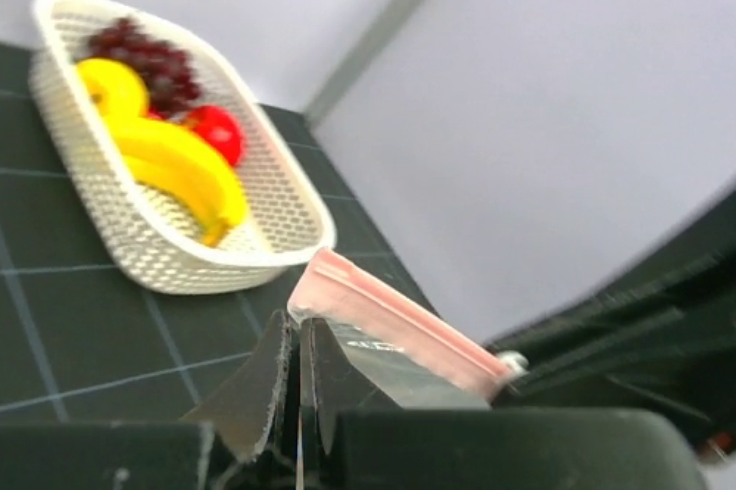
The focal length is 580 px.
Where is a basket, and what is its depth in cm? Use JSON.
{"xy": [149, 230], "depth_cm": 45.6}
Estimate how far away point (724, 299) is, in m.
0.180
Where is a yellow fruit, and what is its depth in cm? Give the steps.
Location: (115, 89)
Opposite edges: (101, 59), (131, 115)
Size in pixels = sqrt((131 - 101)^2 + (115 - 59)^2) = 64 px
Physical size ≈ 6.1 cm
Distance = focal length * physical size / size in pixels = 580 * 6.1 / 64 = 55.3 cm
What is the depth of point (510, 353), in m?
0.192
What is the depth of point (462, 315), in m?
0.856
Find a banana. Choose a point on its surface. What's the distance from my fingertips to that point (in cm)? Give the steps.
Where the fingertips would meet: pixel (299, 333), depth ≈ 14.9 cm
Banana: pixel (168, 159), depth ≈ 56.4 cm
Ahead = object depth - fingertip depth = 56.4 - 14.9 = 41.5 cm
Right of the fingertips ≈ -13.7 cm
Down from the fingertips ≈ -11.8 cm
Total distance = sqrt(ahead^2 + right^2 + down^2) = sqrt(41.5^2 + (-13.7)^2 + (-11.8)^2) = 45.3 cm
